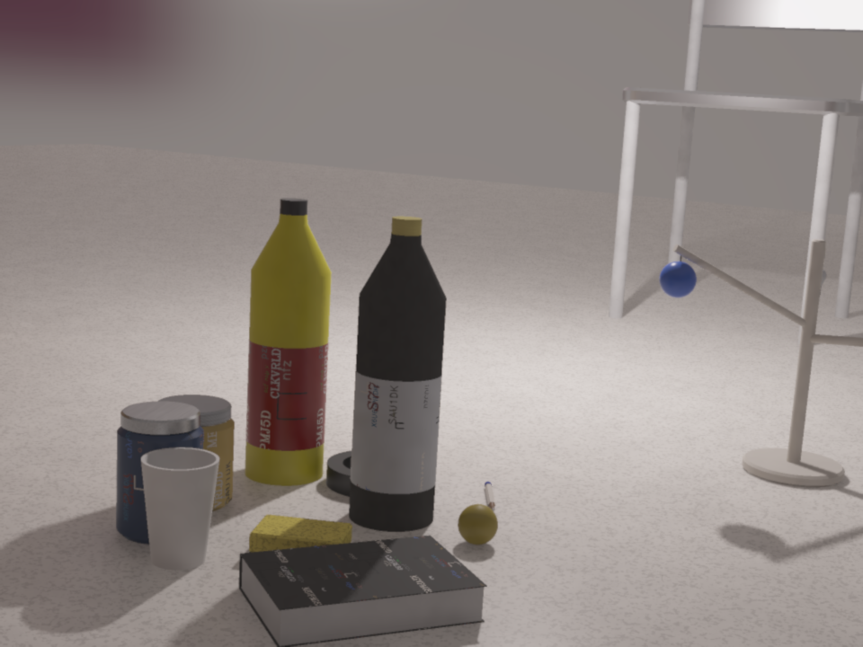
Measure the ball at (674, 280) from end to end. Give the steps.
Actual size ≈ 4.1 cm
Endpoints: (661, 285), (695, 273)
Size in pixels = sqrt((695 - 661)^2 + (285 - 273)^2) = 36 px
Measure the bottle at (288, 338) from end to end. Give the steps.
Actual size ≈ 31.4 cm
Endpoints: (282, 485), (294, 198)
Size in pixels = sqrt((294 - 282)^2 + (485 - 198)^2) = 287 px
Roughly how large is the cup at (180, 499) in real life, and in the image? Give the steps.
Actual size ≈ 11.2 cm
Endpoints: (180, 447), (180, 569)
Size in pixels = 569 - 447 = 122 px
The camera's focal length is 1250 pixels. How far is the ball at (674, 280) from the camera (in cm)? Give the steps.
Distance from the camera = focal length * actual size / size in pixels = 1250 * 4.1 / 36 = 142.4 cm
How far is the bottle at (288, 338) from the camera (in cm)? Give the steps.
Distance from the camera = focal length * actual size / size in pixels = 1250 * 31.4 / 287 = 136.8 cm
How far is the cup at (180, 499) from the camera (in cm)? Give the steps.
Distance from the camera = focal length * actual size / size in pixels = 1250 * 11.2 / 122 = 114.8 cm
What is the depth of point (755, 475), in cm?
151.3
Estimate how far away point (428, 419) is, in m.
1.249
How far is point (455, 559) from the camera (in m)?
1.105
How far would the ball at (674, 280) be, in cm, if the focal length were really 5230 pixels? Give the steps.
Distance from the camera = focal length * actual size / size in pixels = 5230 * 4.1 / 36 = 595.6 cm
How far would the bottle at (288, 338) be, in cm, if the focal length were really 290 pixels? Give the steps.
Distance from the camera = focal length * actual size / size in pixels = 290 * 31.4 / 287 = 31.7 cm
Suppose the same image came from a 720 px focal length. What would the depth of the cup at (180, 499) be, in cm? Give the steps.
Distance from the camera = focal length * actual size / size in pixels = 720 * 11.2 / 122 = 66.1 cm
